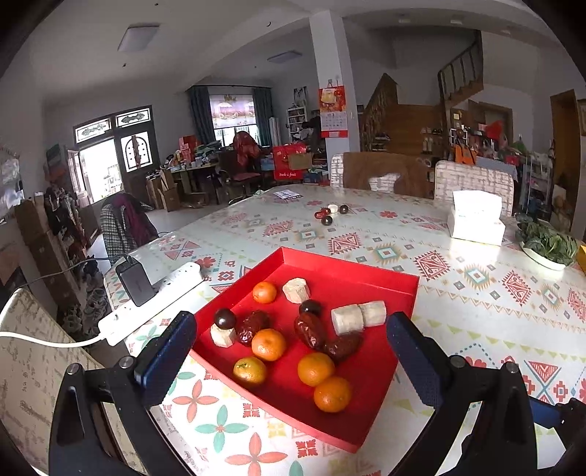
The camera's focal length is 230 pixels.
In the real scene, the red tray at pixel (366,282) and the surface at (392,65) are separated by 5437 millimeters, point to point.
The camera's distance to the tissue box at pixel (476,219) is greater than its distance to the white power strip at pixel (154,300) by 65 millimeters.
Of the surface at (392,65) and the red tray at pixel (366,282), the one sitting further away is the surface at (392,65).
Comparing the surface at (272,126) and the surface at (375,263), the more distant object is the surface at (272,126).
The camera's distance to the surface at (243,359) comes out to 201 millimeters.
